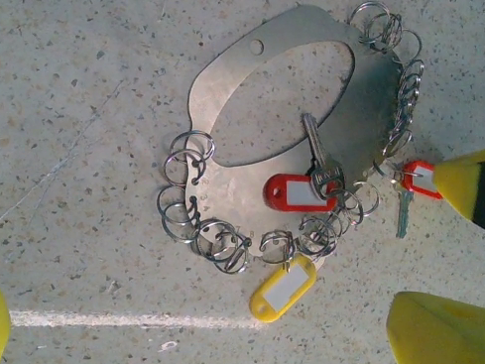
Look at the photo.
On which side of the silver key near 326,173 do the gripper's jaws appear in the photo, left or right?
left
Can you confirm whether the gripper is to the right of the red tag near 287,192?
nope
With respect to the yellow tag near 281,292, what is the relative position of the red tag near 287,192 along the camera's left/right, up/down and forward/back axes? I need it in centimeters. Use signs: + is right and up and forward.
0.1, 6.2, -1.0
